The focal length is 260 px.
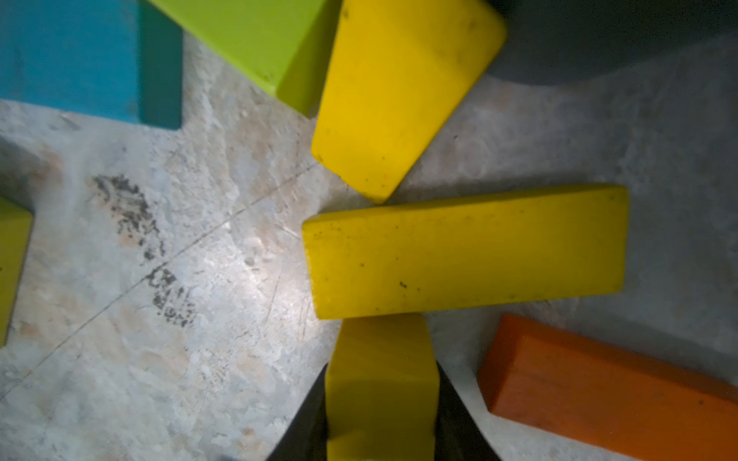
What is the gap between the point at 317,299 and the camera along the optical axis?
79mm

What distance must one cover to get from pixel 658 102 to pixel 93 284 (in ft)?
0.65

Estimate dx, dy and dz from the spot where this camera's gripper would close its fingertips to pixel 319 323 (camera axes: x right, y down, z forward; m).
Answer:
(-0.020, -0.018, 0.001)

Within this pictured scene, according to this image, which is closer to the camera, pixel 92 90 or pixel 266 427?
pixel 92 90

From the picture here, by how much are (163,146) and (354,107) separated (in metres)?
0.07

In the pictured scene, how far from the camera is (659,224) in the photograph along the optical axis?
0.281ft

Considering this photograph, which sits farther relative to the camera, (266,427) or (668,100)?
(266,427)

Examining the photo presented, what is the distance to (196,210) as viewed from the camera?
0.293 feet

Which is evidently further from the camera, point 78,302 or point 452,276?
point 78,302

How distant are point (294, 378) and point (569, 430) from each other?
9.7 cm

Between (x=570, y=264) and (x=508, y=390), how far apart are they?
0.04 metres

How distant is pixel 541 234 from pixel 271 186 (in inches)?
3.31

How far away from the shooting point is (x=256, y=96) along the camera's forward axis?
82 millimetres

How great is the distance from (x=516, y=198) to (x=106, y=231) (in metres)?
0.14

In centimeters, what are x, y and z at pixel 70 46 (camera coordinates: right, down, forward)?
(-8.0, -4.5, 6.9)

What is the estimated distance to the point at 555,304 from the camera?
9.2 cm

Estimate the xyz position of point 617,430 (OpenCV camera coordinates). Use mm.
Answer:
(81, 62, 85)

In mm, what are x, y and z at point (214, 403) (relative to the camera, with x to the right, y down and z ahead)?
(-64, 66, 105)

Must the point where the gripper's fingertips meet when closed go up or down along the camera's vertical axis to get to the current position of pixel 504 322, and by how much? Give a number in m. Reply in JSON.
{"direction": "up", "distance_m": 0.020}

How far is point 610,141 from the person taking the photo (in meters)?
0.08

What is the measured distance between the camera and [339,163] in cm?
7.9

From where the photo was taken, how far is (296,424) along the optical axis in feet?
0.22

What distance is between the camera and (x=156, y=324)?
98 mm

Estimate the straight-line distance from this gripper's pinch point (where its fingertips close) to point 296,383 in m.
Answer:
0.03

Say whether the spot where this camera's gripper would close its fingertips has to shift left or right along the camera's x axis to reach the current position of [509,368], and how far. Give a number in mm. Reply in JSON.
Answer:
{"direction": "right", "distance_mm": 43}
